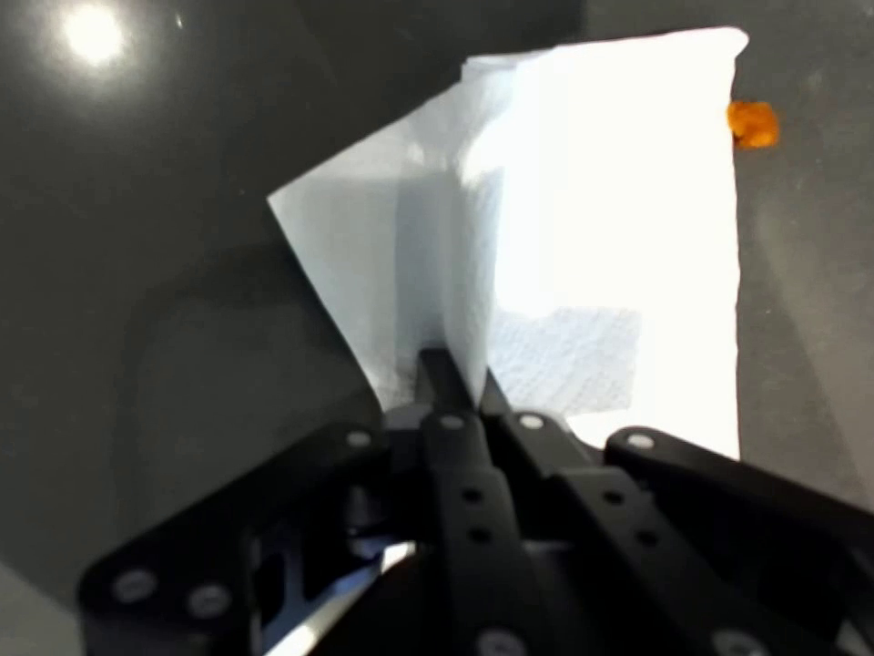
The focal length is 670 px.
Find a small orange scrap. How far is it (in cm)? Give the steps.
Pixel: (754, 121)
Endpoints: (753, 102), (753, 148)
Apparent span = 148 − 102 = 46 px
Real span ≈ 1.1 cm
Depth = focal length × real span / apparent span = 670 × 1.1 / 46 = 16.0 cm
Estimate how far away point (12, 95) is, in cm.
15.0
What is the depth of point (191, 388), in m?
0.169
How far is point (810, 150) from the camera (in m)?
0.162
